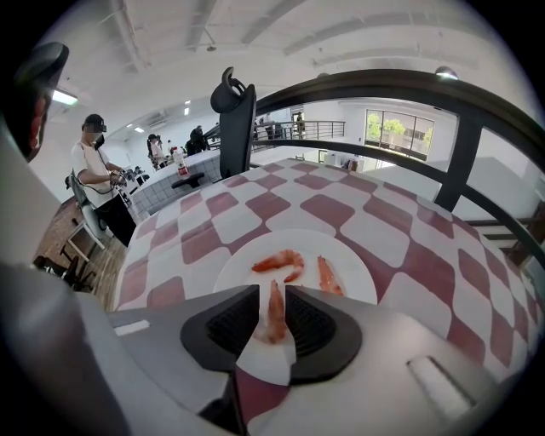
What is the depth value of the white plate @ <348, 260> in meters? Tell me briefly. 0.119 meters or so.
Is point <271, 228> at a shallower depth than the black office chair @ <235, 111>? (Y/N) Y
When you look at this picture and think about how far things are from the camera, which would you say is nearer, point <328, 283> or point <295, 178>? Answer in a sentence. The nearer one is point <328, 283>.
